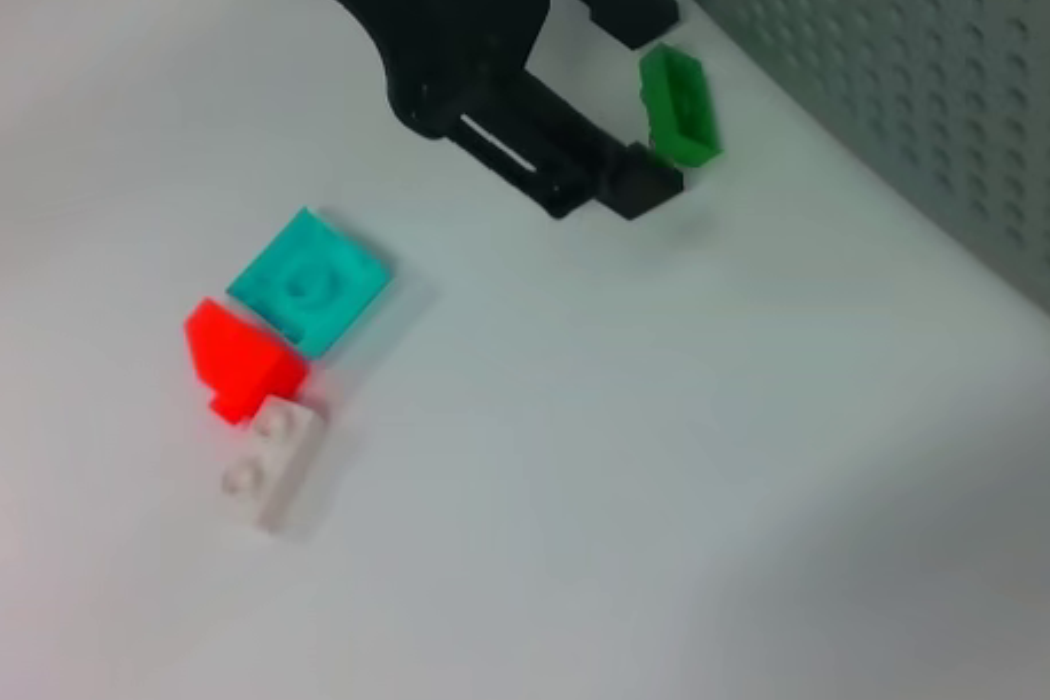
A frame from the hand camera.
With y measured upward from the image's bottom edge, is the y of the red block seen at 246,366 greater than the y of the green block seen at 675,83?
No.
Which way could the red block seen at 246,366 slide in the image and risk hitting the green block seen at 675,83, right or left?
Right.
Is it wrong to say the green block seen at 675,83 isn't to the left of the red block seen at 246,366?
No.
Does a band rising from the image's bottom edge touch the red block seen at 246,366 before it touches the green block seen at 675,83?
Yes.
